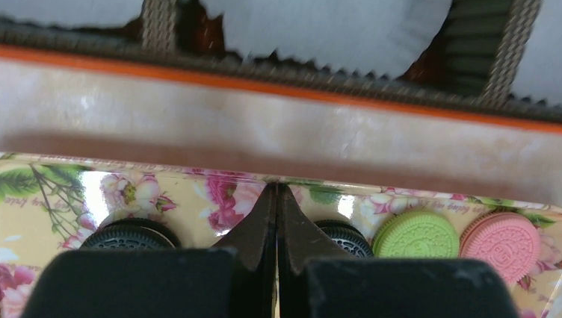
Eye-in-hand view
Can you tell me which is farther away, point x=303, y=257 or point x=519, y=151? Point x=519, y=151
Need the closer of point x=410, y=295 and point x=257, y=36 to the camera. Point x=410, y=295
Can you estimate how far point x=410, y=295 is from point x=519, y=151? A rough figure will do. 7 in
Which is nearest the camera out of point x=364, y=219 and point x=92, y=163? Point x=92, y=163
depth of point x=266, y=155
A rough figure will do. 6 in
how far point x=92, y=163 from point x=266, y=155
A rough figure will do. 3 in
